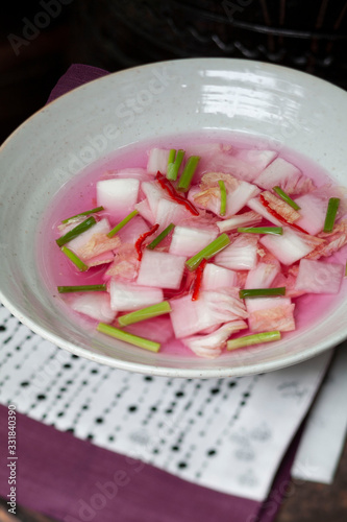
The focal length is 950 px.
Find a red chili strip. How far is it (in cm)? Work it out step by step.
Position in the image: (279, 216)
Opposite edges: (259, 197), (307, 233)
Size in pixels = sqrt((307 - 259)^2 + (233 - 197)^2) = 60 px
Real size: about 3.5 cm
Depth = focal length * real size / size in pixels = 950 * 3.5 / 60 = 55.4 cm
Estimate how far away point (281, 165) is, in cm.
58.5
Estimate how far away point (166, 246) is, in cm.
54.1
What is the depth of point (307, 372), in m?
0.482
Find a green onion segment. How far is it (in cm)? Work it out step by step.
Position in the image: (128, 337)
Opposite edges: (97, 326), (159, 348)
Size in pixels = sqrt((159 - 97)^2 + (348 - 326)^2) = 66 px
Real size: about 3.4 cm
Depth = focal length * real size / size in pixels = 950 * 3.4 / 66 = 48.9 cm
